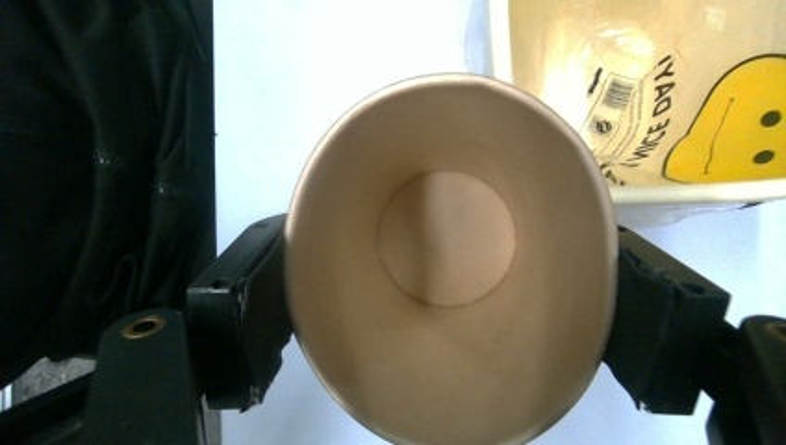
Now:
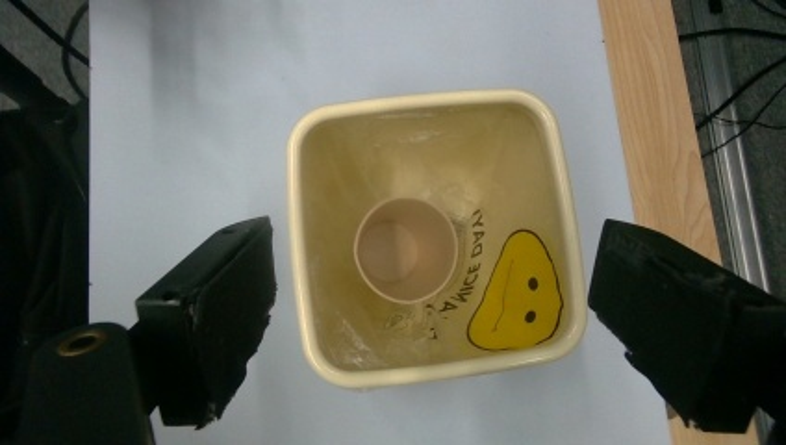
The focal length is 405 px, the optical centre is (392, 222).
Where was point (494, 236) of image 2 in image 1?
[693, 82]
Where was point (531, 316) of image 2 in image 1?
[764, 156]
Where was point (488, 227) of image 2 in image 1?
[683, 74]
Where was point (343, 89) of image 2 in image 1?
out of view
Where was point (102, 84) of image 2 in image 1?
out of view
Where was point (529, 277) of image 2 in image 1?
[765, 111]
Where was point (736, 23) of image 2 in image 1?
out of view
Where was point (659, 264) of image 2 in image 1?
on the gripper
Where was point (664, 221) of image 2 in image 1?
out of view
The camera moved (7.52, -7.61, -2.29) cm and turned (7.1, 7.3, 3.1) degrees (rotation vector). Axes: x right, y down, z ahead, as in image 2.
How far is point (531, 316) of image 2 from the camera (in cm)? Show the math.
Match in image 1: (764, 156)
Lens distortion: small
Without the rotation = (764, 156) rotated by (-7.1, -7.3, -3.1) degrees = (672, 194)
Disparity in x = 672 - 531 = 141 px
Pixels from centre = 672 - 392 = 280 px
Depth = (focal length * move right - pixels from centre * move ahead) / disparity = (405 * 7.52 - 280 * (-2.29)) / 141 = (3045.6 - (-641.2)) / 141 = 3686.8 / 141 = 26.1 cm
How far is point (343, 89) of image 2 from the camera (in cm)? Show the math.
Match in image 1: out of view, so can't triangulate
Depth ≈ 38.5 cm
